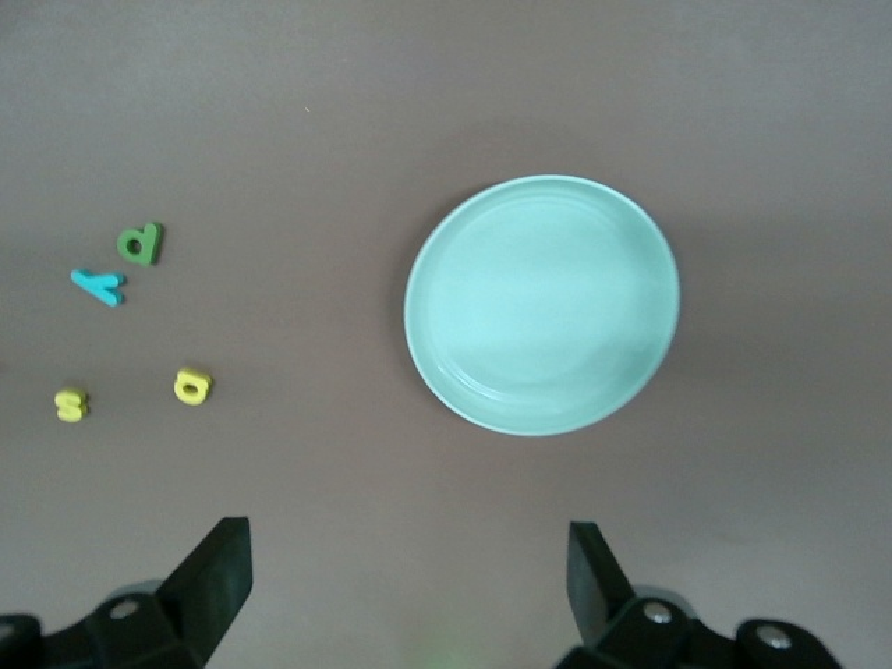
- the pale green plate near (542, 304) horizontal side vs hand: right
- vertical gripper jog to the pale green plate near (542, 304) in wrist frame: 0.055 m up
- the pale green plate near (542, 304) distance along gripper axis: 0.252 m
